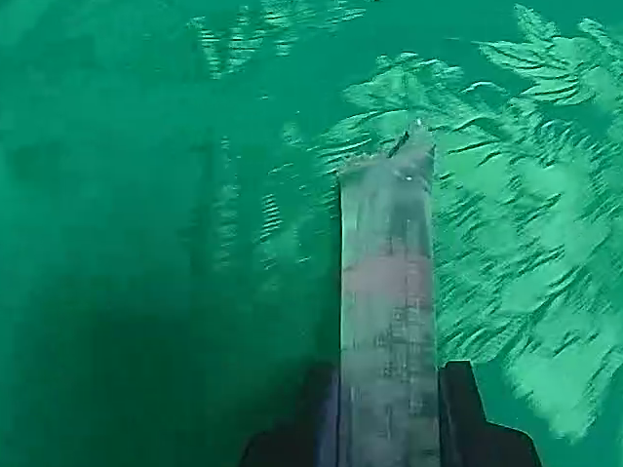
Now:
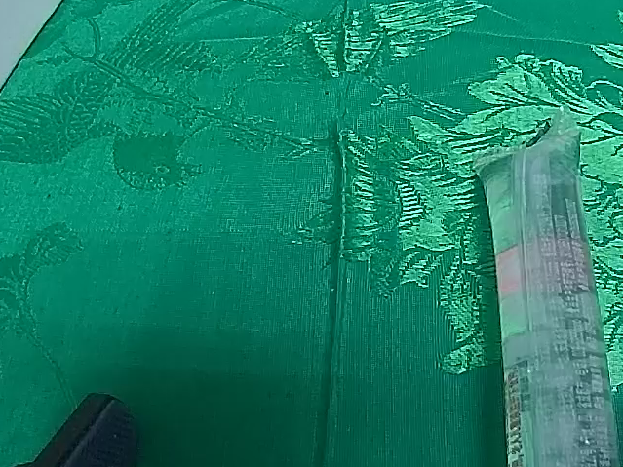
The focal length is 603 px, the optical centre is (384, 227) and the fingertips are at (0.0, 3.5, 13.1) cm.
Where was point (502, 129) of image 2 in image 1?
[372, 135]
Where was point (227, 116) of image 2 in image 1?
[110, 120]
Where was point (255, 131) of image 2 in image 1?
[134, 136]
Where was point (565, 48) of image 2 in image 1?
[451, 46]
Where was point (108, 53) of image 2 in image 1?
[10, 50]
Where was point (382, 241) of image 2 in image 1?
[241, 253]
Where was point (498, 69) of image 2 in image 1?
[377, 70]
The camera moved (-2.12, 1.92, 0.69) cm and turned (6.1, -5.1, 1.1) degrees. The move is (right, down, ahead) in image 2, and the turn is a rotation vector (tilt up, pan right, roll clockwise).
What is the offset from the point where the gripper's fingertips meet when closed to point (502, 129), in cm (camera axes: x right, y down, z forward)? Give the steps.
Same point in image 1: (372, 135)
Lens distortion: small
Corrected for the turn = (372, 135) rotated by (-6.1, 5.1, -1.1) degrees = (424, 200)
Parallax in x = 424 - 502 = -78 px
Pixels from centre = 424 - 384 = 40 px
Depth = (focal length * move right - pixels from centre * move ahead) / parallax = (603 * (-2.12) - 40 * 0.69) / (-78) = (-1278.36 - 27.6) / (-78) = -1305.96 / (-78) = 16.7 cm
Right of the camera = (x - centre x) * depth / focal length = (502 - 384) * 16.7 / 603 = 3.3 cm
Down from the camera = (y - centre y) * depth / focal length = (129 - 227) * 16.7 / 603 = -2.7 cm
Offset = (right, down, depth) - fingertips = (3.3, -2.7, 16.7) - (0.0, 3.5, 13.1) = (3.3, -6.2, 3.6) cm
If I closed now, would that point be between the fingertips? no
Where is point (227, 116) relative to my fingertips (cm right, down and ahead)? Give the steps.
Same point in image 1: (110, 120)
Lens distortion: noticeable, but triangulation still works here
Corrected for the turn = (110, 120) rotated by (-6.1, 5.1, -1.1) degrees = (174, 192)
Parallax in y = 192 - 116 = 76 px
Pixels from centre = 192 - 227 = -35 px
Depth = (focal length * move down - pixels from centre * move ahead) / parallax = (603 * 1.92 - (-35) * 0.69) / 76 = (1157.76 - (-24.15)) / 76 = 1181.91 / 76 = 15.6 cm
Right of the camera: about -4.2 cm
Down from the camera: about -3.0 cm
Offset = (right, down, depth) - fingertips = (-4.2, -3.0, 15.6) - (0.0, 3.5, 13.1) = (-4.2, -6.5, 2.5) cm
If I closed now, would that point be between the fingertips? no
